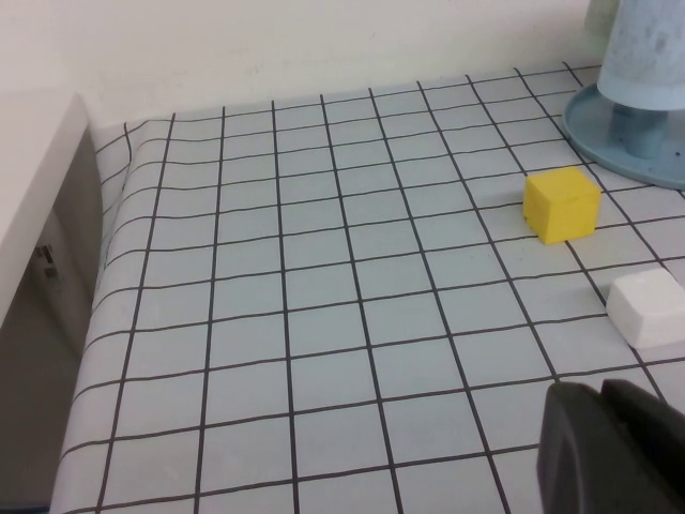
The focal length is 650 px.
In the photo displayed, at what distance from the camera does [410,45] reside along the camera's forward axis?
70.4 centimetres

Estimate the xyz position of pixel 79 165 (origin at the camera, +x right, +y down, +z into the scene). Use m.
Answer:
(-0.277, -0.102, 0.683)

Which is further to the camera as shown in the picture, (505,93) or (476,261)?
(505,93)

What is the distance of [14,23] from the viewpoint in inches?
25.05

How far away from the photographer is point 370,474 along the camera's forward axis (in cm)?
34.7

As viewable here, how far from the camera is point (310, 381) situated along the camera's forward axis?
1.312 feet

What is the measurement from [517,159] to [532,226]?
106 millimetres

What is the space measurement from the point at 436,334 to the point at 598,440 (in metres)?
0.33

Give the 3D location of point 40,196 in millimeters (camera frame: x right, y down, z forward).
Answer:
(-265, -58, 570)

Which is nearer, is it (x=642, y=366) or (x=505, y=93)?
(x=642, y=366)

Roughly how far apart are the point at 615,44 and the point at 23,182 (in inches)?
19.72

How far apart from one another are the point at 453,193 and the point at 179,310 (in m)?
0.25

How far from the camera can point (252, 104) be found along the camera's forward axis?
0.72 m

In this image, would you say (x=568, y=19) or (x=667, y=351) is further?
(x=568, y=19)

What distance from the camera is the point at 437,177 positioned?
22.65 inches

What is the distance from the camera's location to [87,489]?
1.143 ft

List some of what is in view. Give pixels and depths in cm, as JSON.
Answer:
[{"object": "ledge", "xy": [32, 182], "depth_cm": 56.1}]

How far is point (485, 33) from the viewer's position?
0.71m
